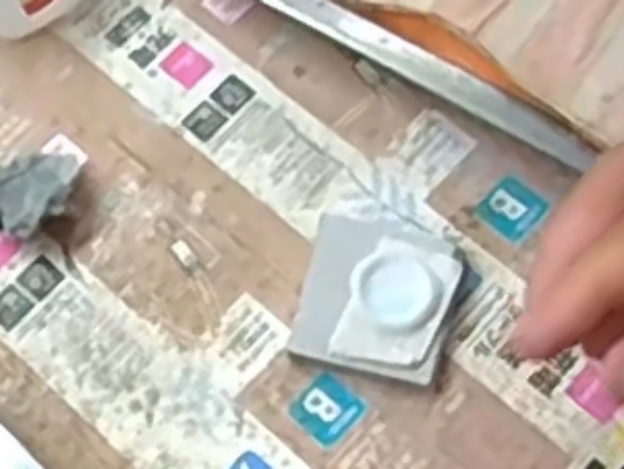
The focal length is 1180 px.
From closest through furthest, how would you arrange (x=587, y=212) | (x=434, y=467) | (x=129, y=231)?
1. (x=587, y=212)
2. (x=434, y=467)
3. (x=129, y=231)

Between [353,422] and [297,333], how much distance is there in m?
0.035

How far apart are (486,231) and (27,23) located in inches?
7.30

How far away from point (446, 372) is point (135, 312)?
0.107 meters

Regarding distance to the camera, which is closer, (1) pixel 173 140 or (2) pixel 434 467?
(2) pixel 434 467

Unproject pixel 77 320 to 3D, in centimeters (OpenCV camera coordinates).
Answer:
(-7.9, 2.9, 40.4)

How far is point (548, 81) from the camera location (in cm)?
42.7

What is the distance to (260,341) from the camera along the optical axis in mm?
396

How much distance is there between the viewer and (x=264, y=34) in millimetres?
445

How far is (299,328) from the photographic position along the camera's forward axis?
1.278 feet

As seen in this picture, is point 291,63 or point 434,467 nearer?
point 434,467

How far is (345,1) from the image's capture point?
42.6 cm

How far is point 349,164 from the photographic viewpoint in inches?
16.64

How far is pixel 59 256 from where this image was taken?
414 mm

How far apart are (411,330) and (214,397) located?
0.068 meters

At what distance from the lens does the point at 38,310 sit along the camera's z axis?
1.331ft

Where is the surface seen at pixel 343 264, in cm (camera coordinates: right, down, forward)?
(1.0, 1.0, 39.5)

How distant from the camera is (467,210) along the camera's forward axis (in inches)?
16.26

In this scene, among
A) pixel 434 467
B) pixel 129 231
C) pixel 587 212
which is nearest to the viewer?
pixel 587 212

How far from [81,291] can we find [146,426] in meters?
0.054

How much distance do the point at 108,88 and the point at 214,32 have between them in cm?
4.5

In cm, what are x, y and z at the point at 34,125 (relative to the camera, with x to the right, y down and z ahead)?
(-10.1, -3.9, 43.6)

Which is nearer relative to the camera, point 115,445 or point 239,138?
point 115,445
